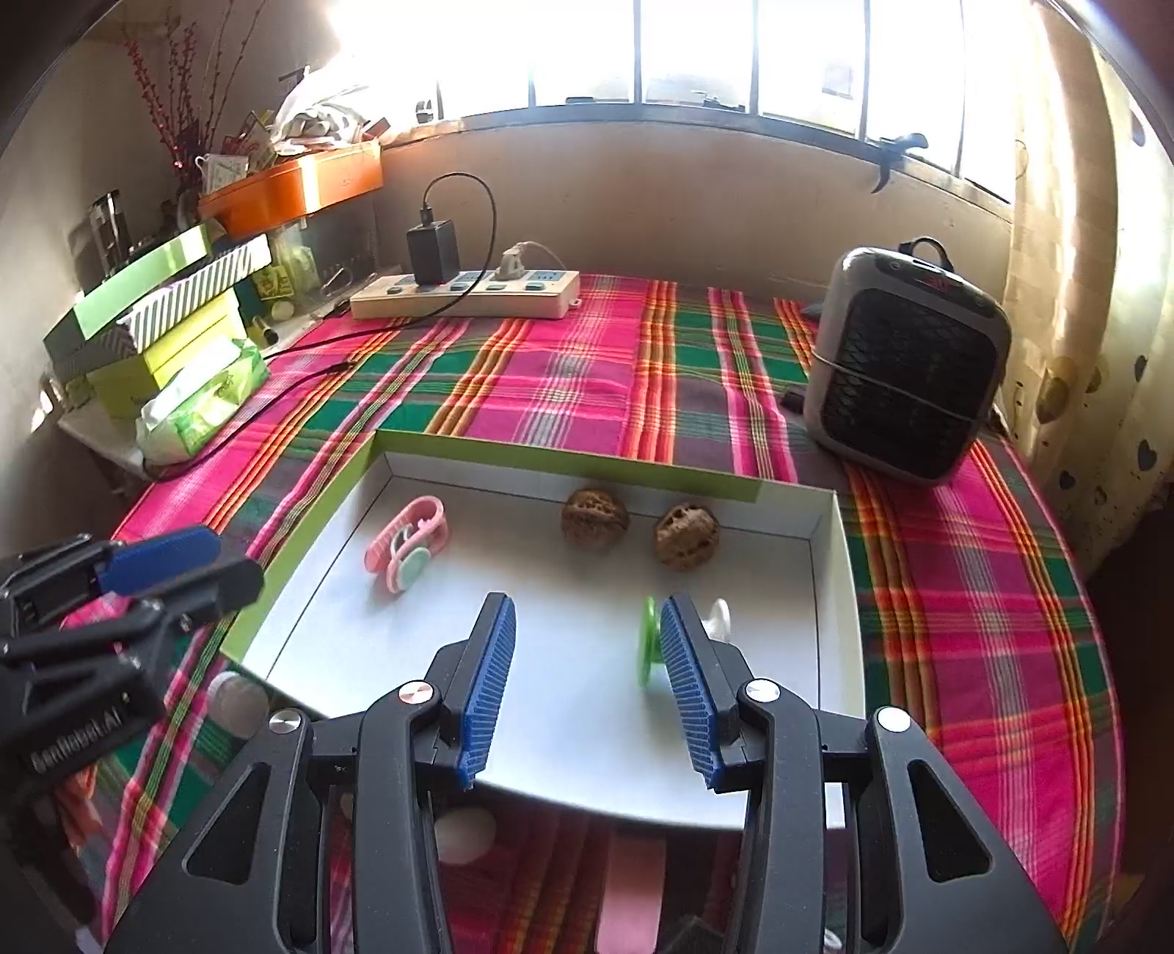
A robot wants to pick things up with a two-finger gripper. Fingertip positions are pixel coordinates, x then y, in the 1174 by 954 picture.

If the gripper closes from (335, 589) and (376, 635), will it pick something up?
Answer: No

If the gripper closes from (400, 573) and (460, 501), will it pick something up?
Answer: No

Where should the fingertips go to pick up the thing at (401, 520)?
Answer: [[370, 597], [462, 513]]

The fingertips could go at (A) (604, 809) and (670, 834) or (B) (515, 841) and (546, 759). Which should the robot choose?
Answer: B

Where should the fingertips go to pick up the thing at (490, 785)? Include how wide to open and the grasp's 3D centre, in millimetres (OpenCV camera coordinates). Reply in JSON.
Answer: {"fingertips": [[485, 774], [702, 841]], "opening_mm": 77, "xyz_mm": [3, 105, 120]}

